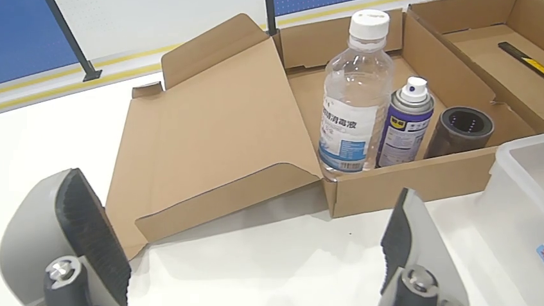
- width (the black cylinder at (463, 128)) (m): 0.06
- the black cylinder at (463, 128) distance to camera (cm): 32
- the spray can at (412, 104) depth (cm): 29
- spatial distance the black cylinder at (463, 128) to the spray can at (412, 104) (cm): 7
